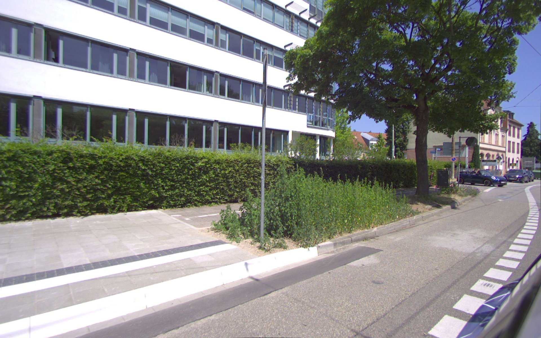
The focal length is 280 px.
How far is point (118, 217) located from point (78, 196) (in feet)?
3.48

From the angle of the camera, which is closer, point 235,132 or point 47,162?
point 47,162

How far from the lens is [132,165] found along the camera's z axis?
25.0 feet

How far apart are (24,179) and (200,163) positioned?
4.19m

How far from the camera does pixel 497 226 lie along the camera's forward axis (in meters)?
7.37

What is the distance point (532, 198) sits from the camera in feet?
46.6

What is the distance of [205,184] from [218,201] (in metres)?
0.74

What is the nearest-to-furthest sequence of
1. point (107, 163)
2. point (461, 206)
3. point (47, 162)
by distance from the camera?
point (47, 162) → point (107, 163) → point (461, 206)

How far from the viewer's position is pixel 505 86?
42.4ft

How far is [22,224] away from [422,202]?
473 inches

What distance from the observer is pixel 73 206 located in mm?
6882

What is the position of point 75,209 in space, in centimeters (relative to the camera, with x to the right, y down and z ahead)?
(-469, 104, 687)

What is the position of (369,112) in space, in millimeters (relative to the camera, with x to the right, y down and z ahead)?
(3834, -1911, 10449)

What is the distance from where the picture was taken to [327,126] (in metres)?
25.9

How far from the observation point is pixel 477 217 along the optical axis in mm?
8763

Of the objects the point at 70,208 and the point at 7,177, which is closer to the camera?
the point at 7,177

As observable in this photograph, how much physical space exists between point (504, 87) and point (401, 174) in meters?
7.46

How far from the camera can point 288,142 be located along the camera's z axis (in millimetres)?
22692

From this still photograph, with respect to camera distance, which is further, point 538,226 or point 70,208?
point 538,226

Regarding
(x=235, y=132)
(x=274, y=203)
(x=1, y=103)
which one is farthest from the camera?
(x=235, y=132)

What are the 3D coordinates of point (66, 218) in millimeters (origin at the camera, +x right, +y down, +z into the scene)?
(-4719, 1206, 6599)

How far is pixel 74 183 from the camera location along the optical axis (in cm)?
676

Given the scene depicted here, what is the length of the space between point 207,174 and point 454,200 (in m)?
10.6
